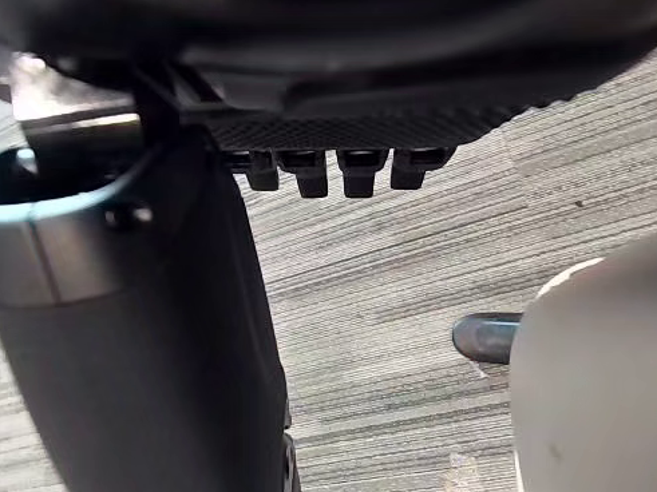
How far is pixel x=640, y=415 located from pixel x=384, y=309 in centimeters? Round it. Don't use digits.
Answer: Fifty-one centimetres.
For this image, determine the depth of pixel x=589, y=375. (in centimeters) Round it. Don't use digits.
Answer: Eleven centimetres.
So which is further, pixel x=384, y=309 or pixel x=237, y=202?
Answer: Pixel x=384, y=309.
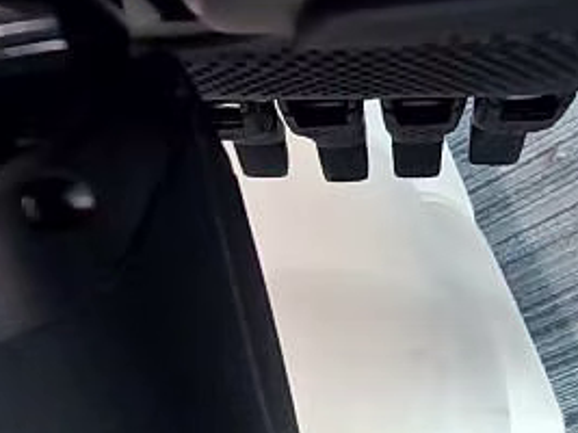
How far is pixel x=213, y=358 located from pixel x=395, y=217 in centimeters? Round it. Don't use digits.
Answer: Twenty-eight centimetres.
For this image, determine the depth of pixel x=187, y=66. (in centimeters) Round it. Don't use digits.
Answer: Seven centimetres.
So which is further, pixel x=511, y=412 or pixel x=221, y=195?
Answer: Pixel x=511, y=412.
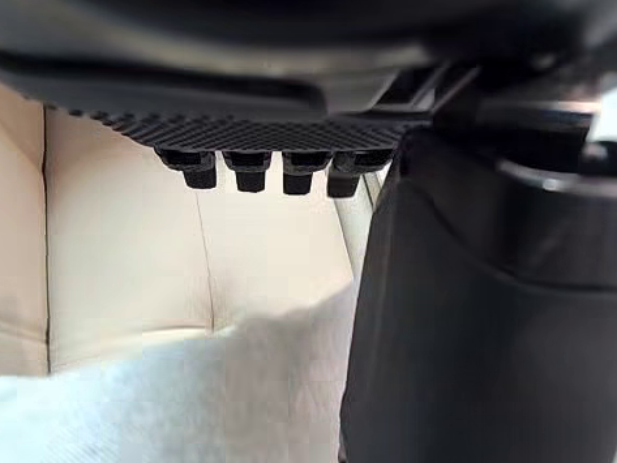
How far is pixel x=183, y=305 located from pixel x=388, y=320 in centimeters? Round it. Don't use digits.
Answer: Thirty-seven centimetres.
For this image, determine the depth of pixel x=388, y=320. (in centimeters) Round it. Don't use digits.
Answer: Six centimetres.
So which is further, pixel x=435, y=279 or pixel x=102, y=254?
Answer: Pixel x=102, y=254.
